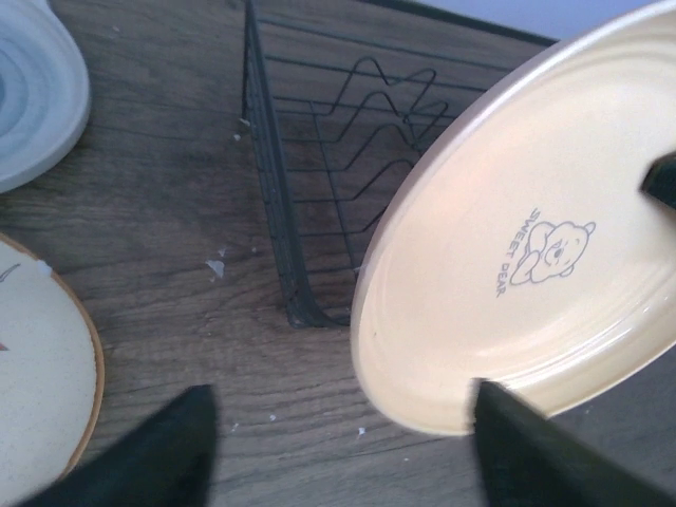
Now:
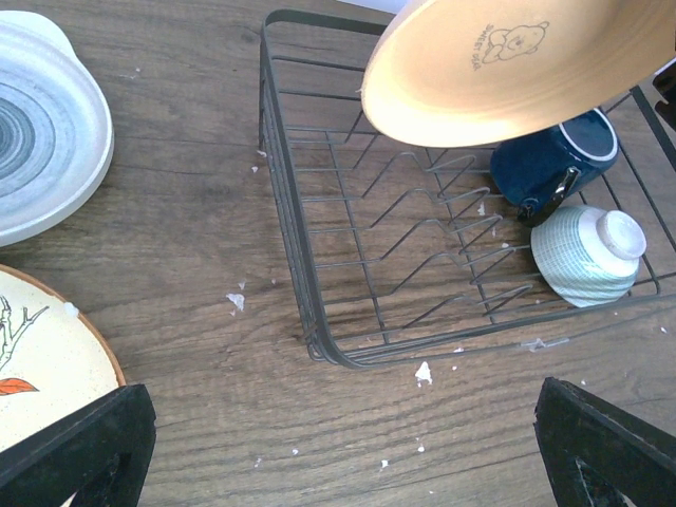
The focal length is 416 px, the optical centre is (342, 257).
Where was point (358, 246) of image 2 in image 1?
[340, 218]
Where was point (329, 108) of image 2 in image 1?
[313, 80]
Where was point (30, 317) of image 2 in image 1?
[1, 275]
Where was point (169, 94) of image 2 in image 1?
[149, 57]
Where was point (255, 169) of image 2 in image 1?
[237, 137]
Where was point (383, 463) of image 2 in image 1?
[360, 430]
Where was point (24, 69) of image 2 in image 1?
out of view
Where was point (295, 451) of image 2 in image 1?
[272, 417]
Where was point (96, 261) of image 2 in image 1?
[71, 222]
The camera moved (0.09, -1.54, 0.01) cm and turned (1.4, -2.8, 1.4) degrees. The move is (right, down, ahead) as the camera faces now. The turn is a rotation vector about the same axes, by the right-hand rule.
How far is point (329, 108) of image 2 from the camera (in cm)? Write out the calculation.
In image 1: (313, 80)
Lens distortion: small
Without the rotation = (313, 80) rotated by (-1.4, 2.8, -1.4) degrees = (329, 93)
Parallax in y = 93 - 108 = -15 px
Pixels from centre = 93 - 257 = -164 px
Depth = (focal length × move down - pixels from centre × move ahead) / parallax = (416 × (-1.54) - (-164) × 0.01) / (-15) = (-640.64 - (-1.64)) / (-15) = -639 / (-15) = 42.6 cm
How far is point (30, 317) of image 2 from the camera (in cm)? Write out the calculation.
In image 1: (1, 275)
Lens distortion: small
Without the rotation = (1, 275) rotated by (-1.4, 2.8, -1.4) degrees = (34, 292)
Parallax in y = 292 - 317 = -25 px
Pixels from centre = 292 - 257 = 35 px
Depth = (focal length × move down - pixels from centre × move ahead) / parallax = (416 × (-1.54) - 35 × 0.01) / (-25) = (-640.64 - 0.35) / (-25) = -640.99 / (-25) = 25.6 cm
